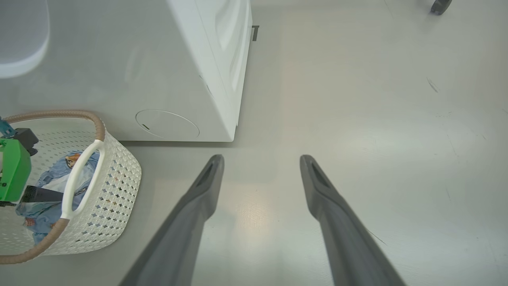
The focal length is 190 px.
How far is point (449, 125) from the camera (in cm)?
39.6
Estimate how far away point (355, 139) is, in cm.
40.2
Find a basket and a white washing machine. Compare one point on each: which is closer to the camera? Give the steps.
Basket: at (69, 130), depth ≈ 35.5 cm
White washing machine: at (136, 60), depth ≈ 21.9 cm
Depths: 21.9 < 35.5
Closer: white washing machine
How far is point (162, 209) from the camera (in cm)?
36.7
